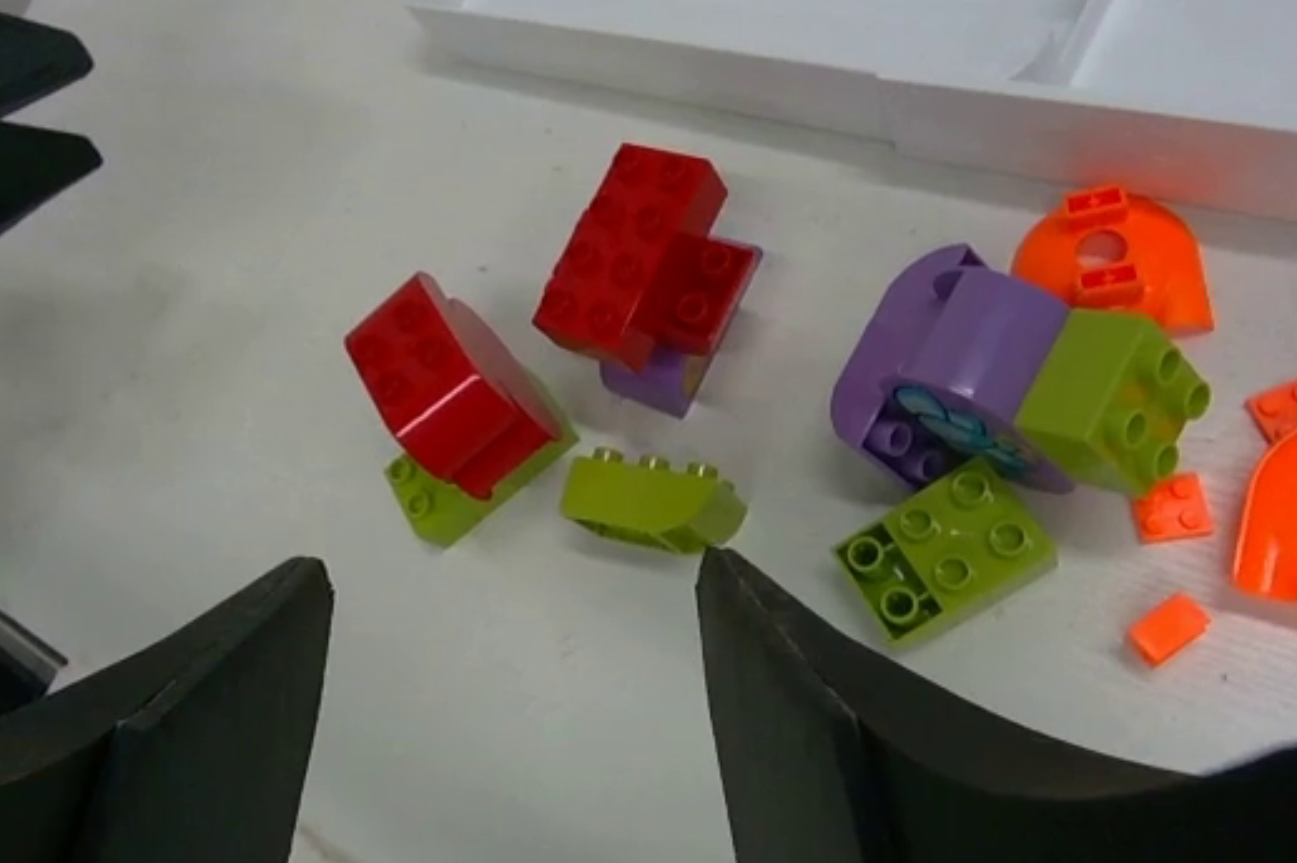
Query: A speaker who always confuses left and right asks for 'the right one' of the yellow-green lego located at [1107, 407] and the red lego located at [610, 294] in this picture. Which do they actually want, the yellow-green lego located at [1107, 407] or the red lego located at [610, 294]?
Result: The red lego.
Query: If this photo were rotated 180 degrees, which side of the yellow-green lego located at [1107, 407] would the red lego located at [610, 294] be on: right or left?
Result: Right.
